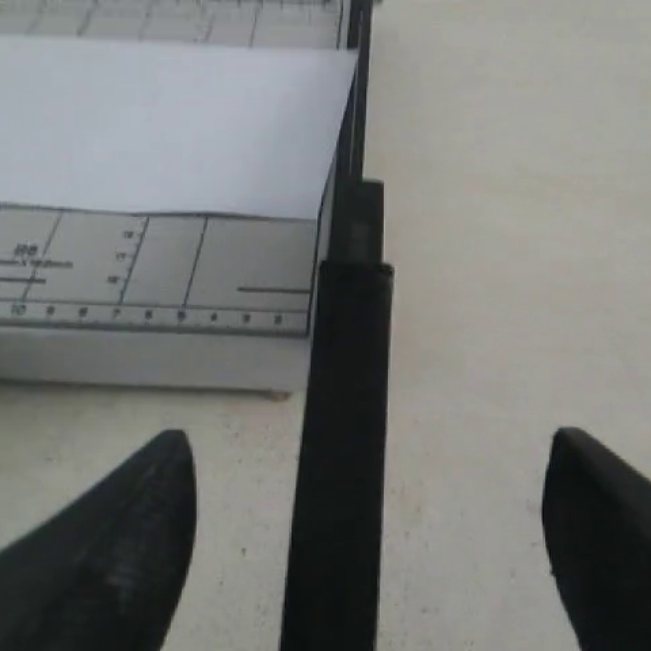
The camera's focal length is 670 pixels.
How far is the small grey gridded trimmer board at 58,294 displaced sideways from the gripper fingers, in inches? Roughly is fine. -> left: 4
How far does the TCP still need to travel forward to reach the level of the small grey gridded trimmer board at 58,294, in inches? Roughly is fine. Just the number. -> 4
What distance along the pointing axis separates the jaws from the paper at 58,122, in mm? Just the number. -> 174
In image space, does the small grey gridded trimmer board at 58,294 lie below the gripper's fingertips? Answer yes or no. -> No
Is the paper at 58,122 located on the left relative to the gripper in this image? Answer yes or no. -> Yes
